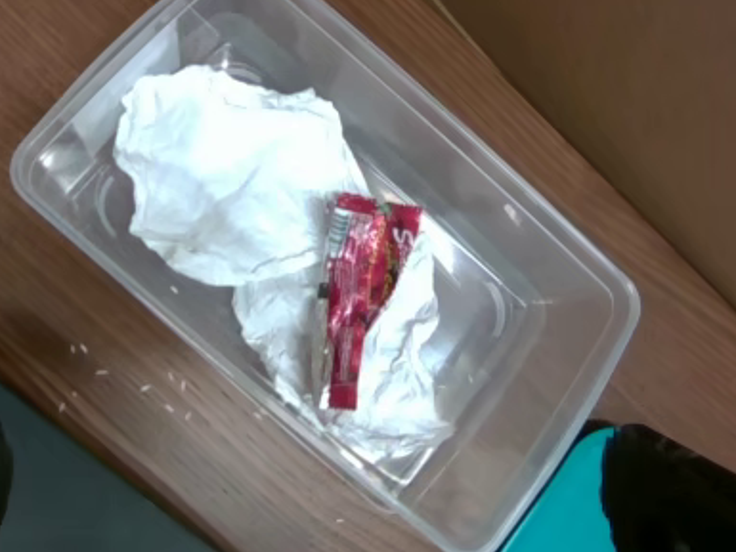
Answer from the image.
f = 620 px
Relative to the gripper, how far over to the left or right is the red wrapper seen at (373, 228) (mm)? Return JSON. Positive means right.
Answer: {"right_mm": 41}
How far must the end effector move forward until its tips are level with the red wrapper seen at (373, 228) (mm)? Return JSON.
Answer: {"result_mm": 290}
